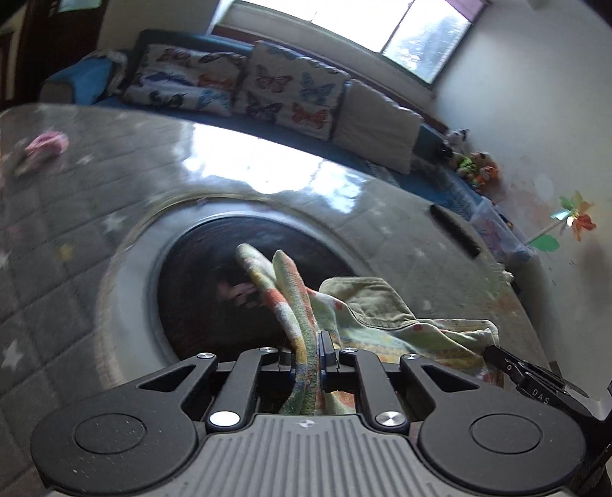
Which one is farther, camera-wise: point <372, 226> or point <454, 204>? point <454, 204>
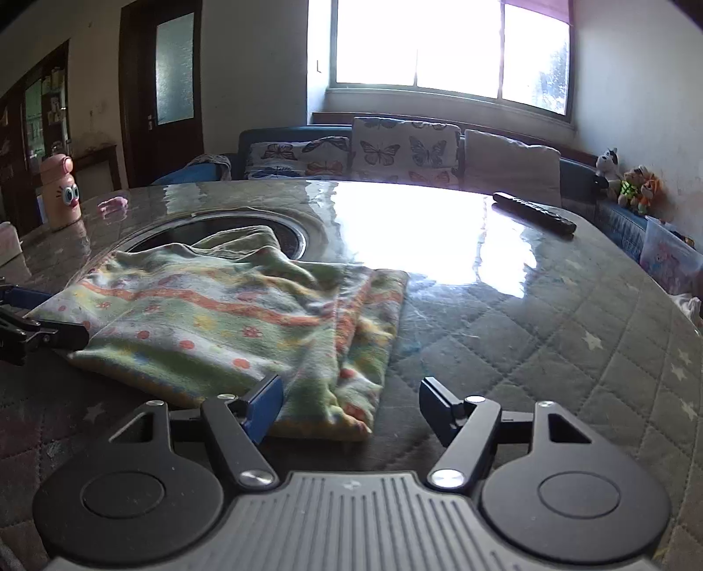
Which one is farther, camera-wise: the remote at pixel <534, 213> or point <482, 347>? remote at pixel <534, 213>
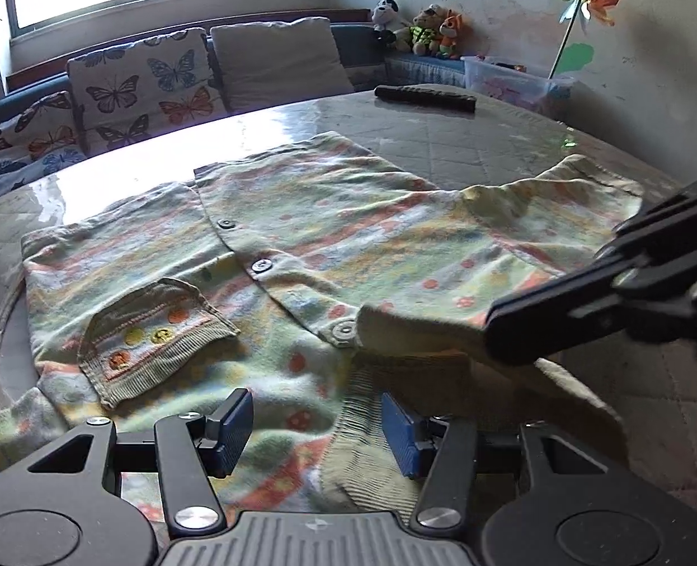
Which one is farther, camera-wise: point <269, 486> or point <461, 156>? point <461, 156>
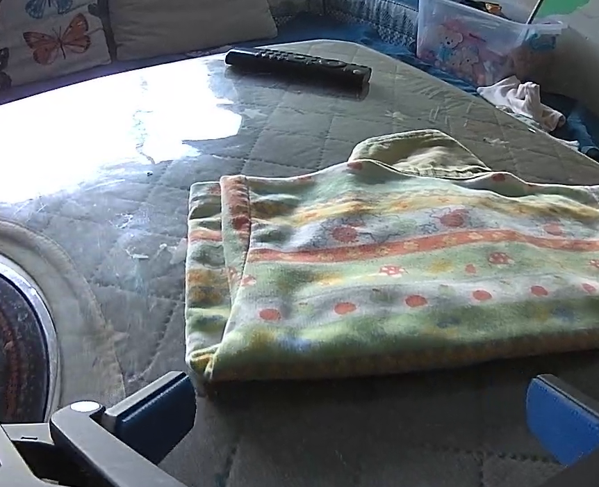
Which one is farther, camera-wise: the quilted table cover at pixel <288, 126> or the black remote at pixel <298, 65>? black remote
